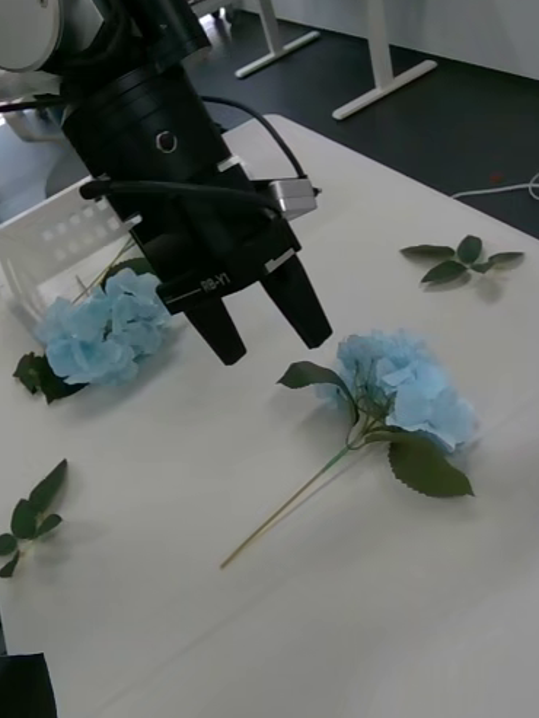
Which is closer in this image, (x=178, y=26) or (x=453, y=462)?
(x=178, y=26)

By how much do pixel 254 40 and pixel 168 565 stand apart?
4.093 m

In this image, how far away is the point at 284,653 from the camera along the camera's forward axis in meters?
0.448

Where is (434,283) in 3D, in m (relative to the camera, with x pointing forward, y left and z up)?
(0.695, -0.202, 0.092)

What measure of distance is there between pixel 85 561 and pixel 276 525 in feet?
0.658

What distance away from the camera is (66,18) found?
31.7cm

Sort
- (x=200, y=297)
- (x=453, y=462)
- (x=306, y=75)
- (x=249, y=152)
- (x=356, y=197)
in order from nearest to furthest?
(x=200, y=297) < (x=453, y=462) < (x=356, y=197) < (x=249, y=152) < (x=306, y=75)

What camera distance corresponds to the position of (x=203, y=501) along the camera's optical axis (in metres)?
0.576

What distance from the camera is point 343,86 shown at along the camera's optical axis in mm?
2996

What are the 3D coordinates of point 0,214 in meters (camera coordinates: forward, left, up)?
(3.322, 1.515, 0.812)

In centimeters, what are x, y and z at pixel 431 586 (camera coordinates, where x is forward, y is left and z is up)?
(44.9, -13.1, -18.4)

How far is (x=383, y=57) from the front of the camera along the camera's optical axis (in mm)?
2660

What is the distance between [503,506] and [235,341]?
0.876ft

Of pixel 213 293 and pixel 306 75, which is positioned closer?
pixel 213 293

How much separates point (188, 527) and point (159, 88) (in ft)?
1.281

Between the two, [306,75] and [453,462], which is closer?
[453,462]

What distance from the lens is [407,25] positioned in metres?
2.906

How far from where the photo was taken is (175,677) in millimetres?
462

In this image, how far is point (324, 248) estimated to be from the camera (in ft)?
2.662

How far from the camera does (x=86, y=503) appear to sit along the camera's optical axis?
0.623 m

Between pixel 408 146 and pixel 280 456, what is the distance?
7.054ft

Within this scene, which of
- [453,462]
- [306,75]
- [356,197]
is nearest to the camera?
[453,462]

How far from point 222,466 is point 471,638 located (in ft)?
0.955
